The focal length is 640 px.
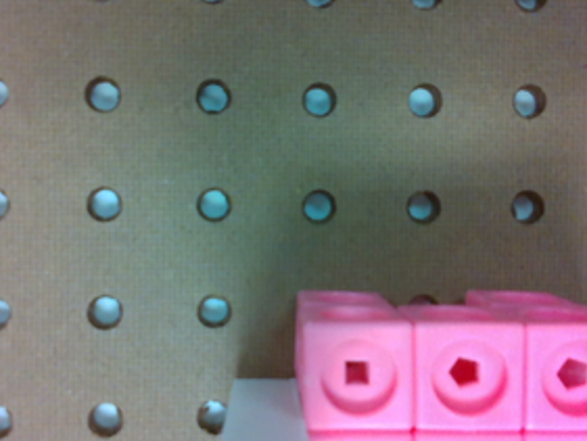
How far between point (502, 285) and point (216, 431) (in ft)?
0.26

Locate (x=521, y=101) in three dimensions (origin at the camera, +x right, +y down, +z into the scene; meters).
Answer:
(0.056, -0.029, 0.158)

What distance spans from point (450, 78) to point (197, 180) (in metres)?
0.07

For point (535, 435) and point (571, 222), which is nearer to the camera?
point (535, 435)

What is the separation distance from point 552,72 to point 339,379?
93 mm

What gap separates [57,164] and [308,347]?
0.246ft

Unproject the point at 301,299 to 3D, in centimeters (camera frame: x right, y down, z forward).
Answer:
(0.2, 1.8, 14.3)

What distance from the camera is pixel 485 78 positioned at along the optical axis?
155mm

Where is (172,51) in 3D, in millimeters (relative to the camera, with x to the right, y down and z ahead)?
(-28, -40, 150)

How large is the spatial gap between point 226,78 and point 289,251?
4.4 cm

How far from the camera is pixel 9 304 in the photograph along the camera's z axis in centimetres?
14.9

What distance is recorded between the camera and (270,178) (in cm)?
15.2

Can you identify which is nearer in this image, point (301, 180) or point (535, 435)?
point (535, 435)

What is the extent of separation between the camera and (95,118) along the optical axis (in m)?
0.15

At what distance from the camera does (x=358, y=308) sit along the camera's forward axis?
0.13m

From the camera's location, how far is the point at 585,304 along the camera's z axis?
0.16m

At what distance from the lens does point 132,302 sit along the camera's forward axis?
0.496ft

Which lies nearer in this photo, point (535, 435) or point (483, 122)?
point (535, 435)

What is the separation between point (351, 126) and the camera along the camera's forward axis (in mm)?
153

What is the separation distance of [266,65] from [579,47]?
0.08 m

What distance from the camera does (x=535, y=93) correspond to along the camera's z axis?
15.8 centimetres
